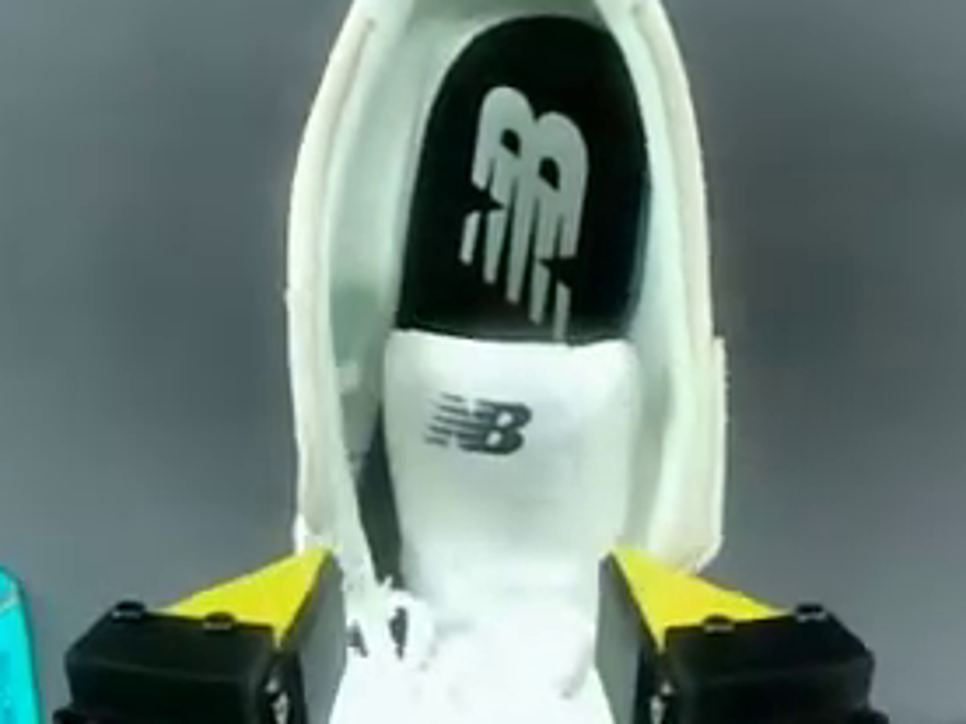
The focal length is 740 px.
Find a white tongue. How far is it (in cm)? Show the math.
Location: (509, 431)
Endpoints: (393, 473), (631, 473)
Size in pixels = 631 - 393 = 238 px
True size ≈ 4.8 cm
Distance from the camera = focal length × true size / size in pixels = 740 × 4.8 / 238 = 14.9 cm
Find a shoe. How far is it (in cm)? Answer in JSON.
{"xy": [498, 306], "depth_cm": 18.1}
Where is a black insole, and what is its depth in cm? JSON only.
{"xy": [530, 201], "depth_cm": 17.9}
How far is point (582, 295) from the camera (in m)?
0.18
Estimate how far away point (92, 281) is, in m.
0.24
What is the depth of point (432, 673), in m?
0.15
